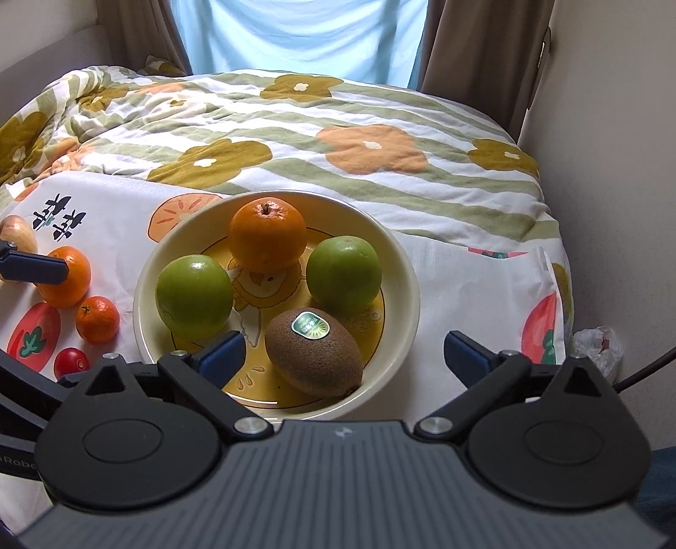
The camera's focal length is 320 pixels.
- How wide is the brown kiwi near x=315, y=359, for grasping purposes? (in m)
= 0.047
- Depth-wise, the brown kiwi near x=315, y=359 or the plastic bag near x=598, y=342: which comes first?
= brown kiwi
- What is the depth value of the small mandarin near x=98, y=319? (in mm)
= 178
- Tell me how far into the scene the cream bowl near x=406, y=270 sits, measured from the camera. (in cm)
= 22.3
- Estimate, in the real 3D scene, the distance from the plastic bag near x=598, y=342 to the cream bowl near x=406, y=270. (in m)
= 0.630
